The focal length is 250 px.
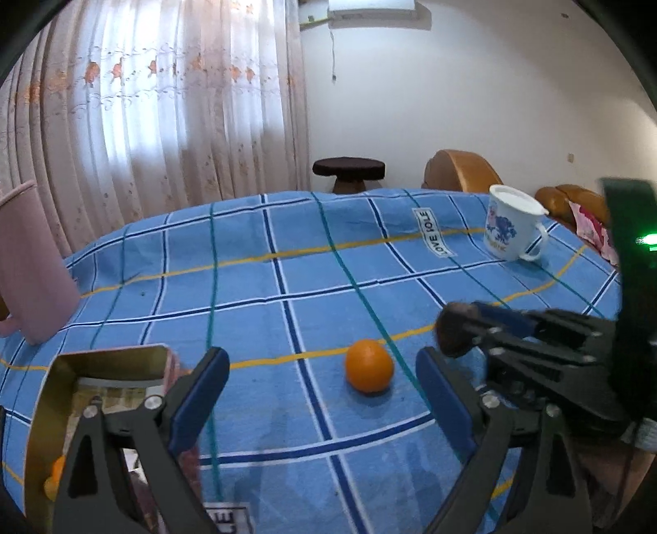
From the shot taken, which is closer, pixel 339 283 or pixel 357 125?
pixel 339 283

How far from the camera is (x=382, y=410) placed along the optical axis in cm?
15.6

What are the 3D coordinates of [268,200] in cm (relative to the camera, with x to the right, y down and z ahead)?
(-7.6, -11.6, 34.5)

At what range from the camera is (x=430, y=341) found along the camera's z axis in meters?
0.204

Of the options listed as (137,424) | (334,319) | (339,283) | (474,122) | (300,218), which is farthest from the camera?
(474,122)

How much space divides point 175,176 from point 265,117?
3.320 ft

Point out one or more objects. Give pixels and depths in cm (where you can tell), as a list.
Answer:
- dark stool (349, 173): 184.8 cm
- brown fruit (452, 328): 15.5 cm
- pink pitcher (29, 266)

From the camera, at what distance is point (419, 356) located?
107 mm

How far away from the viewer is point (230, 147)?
1308 mm

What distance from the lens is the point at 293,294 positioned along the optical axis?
26.4cm

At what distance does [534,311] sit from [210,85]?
5.160 feet

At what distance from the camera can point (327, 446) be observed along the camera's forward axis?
0.136 m

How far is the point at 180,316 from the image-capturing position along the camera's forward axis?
0.777 ft

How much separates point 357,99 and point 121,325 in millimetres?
2507

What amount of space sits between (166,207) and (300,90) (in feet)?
5.583

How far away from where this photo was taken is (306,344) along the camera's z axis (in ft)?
0.682

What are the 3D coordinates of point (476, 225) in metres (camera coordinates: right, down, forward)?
(0.268, -0.096, 0.367)

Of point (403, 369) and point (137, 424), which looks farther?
point (403, 369)
